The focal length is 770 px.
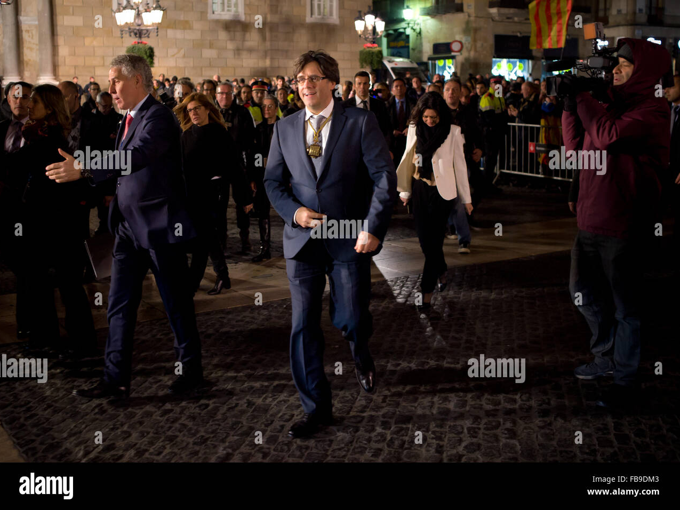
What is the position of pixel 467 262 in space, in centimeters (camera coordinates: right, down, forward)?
(143, 8, 857)

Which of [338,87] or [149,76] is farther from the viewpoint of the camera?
[338,87]

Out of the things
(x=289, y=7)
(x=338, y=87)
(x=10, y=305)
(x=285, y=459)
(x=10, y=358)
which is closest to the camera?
(x=285, y=459)

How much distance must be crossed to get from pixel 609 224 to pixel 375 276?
3783 mm

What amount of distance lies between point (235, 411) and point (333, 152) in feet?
5.35

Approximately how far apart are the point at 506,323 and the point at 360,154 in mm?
2658

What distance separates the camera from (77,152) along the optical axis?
468 centimetres

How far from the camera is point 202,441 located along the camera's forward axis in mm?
4085

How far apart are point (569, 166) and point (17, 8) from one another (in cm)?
2762

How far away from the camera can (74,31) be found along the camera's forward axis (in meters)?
28.6

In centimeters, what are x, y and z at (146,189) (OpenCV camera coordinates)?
(-116, -39, 460)

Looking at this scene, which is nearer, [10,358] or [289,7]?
[10,358]

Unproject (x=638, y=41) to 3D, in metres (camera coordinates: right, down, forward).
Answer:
(1.68, -1.20, 4.31)

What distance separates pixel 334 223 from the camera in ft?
13.6

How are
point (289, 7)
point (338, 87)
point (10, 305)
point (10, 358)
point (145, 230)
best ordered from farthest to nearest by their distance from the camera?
point (289, 7), point (338, 87), point (10, 305), point (10, 358), point (145, 230)

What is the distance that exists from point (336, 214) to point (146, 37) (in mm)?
26933

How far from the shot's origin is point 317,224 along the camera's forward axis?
4008mm

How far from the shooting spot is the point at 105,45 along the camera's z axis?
29.0 meters

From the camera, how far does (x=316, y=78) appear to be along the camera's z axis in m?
4.06

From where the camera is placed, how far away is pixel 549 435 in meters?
4.10

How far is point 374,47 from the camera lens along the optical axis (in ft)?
104

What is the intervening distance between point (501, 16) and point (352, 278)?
38791 mm

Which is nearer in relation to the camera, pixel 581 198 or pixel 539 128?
pixel 581 198
